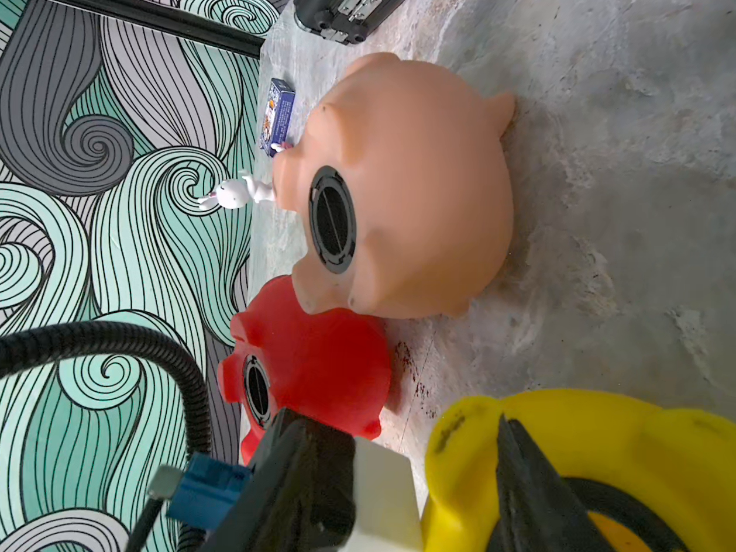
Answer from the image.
I need the width of the peach-pink plastic piggy bank at [394, 175]. Use a full sentence. Answer: The width across the peach-pink plastic piggy bank at [394, 175] works out to 0.110m.
